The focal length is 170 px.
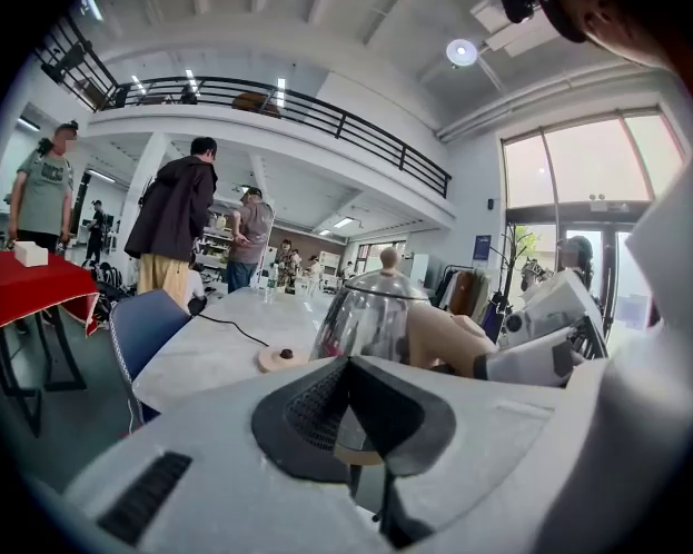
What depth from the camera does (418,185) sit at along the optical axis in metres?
2.622

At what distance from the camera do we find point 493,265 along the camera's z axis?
2.271 metres

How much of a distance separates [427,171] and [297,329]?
3.934 m

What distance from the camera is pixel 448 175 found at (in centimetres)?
315.5

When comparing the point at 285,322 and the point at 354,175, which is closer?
the point at 285,322

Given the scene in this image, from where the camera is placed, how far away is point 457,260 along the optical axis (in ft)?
9.579

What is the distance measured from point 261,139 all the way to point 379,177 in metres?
1.817

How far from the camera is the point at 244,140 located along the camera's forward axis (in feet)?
5.473

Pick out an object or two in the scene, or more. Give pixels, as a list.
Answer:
- kettle (372, 316)

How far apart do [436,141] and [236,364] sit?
16.937 ft

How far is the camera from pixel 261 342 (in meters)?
0.510

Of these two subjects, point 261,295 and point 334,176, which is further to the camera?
point 334,176

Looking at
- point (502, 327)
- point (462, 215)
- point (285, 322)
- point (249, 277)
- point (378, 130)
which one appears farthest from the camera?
point (462, 215)

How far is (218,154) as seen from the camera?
230.2 centimetres

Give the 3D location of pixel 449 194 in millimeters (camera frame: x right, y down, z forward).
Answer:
(2348, -1889, 3226)

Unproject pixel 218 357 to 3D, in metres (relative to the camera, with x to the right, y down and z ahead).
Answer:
(-0.348, 0.220, 0.368)

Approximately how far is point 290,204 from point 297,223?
90.1 centimetres

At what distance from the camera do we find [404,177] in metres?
2.496
